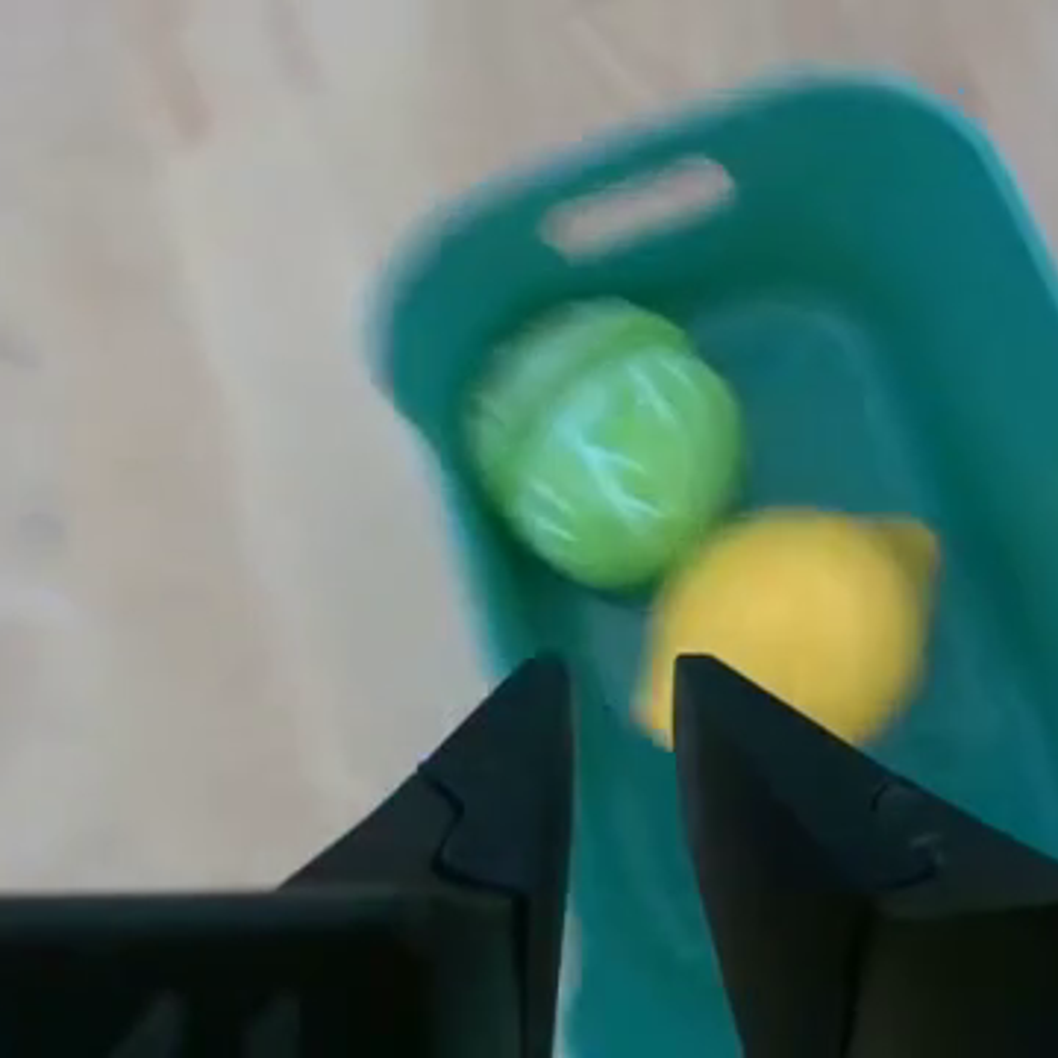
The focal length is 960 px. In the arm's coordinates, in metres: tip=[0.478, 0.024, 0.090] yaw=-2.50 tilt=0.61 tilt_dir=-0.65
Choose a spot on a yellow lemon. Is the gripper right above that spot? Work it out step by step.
Yellow lemon: pixel (800, 592)
Where the gripper would land: (679, 732)
Error right in the picture ~ 0.023 m
Error up in the picture ~ 0.020 m
Picture right, in the arm's axes = (cos(yaw), sin(yaw)) = (cos(-2.50), sin(-2.50)) = (-0.801, -0.598)
Picture up, in the arm's axes = (-sin(yaw), cos(yaw)) = (0.598, -0.801)
Move = error right * picture right + error up * picture up = 0.023 * (-0.801, -0.598) + 0.020 * (0.598, -0.801) = (-0.006, -0.030) m
Target = tip + move = (0.478, 0.024) + (-0.006, -0.030) = (0.472, -0.006) m
Length of the move = sqrt((-0.006)**2 + (-0.030)**2) = 0.031 m
Lined up (within 0.02 m)? 0.031 >= 0.02, so no
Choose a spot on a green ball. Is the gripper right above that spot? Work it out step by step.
Green ball: pixel (603, 424)
Where the gripper would land: (679, 732)
Error right in the picture ~ -0.008 m
Error up in the picture ~ 0.050 m
Picture right, in the arm's axes = (cos(yaw), sin(yaw)) = (cos(-2.50), sin(-2.50)) = (-0.801, -0.598)
Picture up, in the arm's axes = (-sin(yaw), cos(yaw)) = (0.598, -0.801)
Move = error right * picture right + error up * picture up = -0.008 * (-0.801, -0.598) + 0.050 * (0.598, -0.801) = (0.036, -0.035) m
Target = tip + move = (0.478, 0.024) + (0.036, -0.035) = (0.514, -0.011) m
Length of the move = sqrt(0.036**2 + (-0.035)**2) = 0.050 m
Lined up (within 0.02 m)? 0.050 >= 0.02, so no
